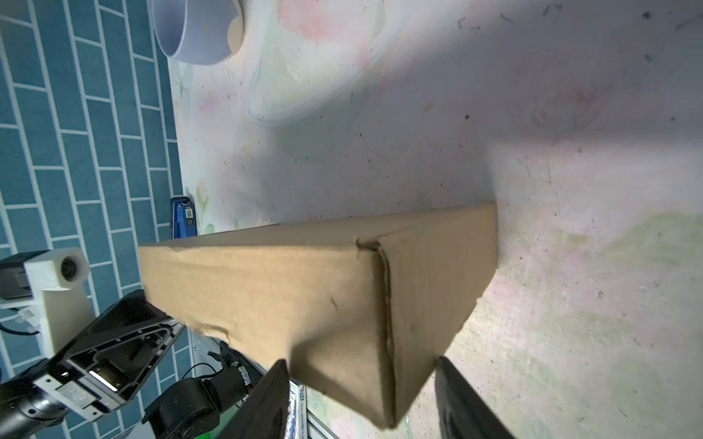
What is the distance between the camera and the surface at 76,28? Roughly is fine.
461 millimetres.

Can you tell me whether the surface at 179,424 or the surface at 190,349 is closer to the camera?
It's the surface at 179,424.

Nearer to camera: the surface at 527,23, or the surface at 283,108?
It looks like the surface at 527,23 is nearer.

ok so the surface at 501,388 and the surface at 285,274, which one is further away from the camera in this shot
The more distant is the surface at 501,388.

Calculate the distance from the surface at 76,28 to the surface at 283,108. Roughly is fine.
roughly 489 millimetres

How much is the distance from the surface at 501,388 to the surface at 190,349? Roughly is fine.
Roughly 839 millimetres in a straight line.

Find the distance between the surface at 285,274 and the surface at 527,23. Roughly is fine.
About 214 millimetres.

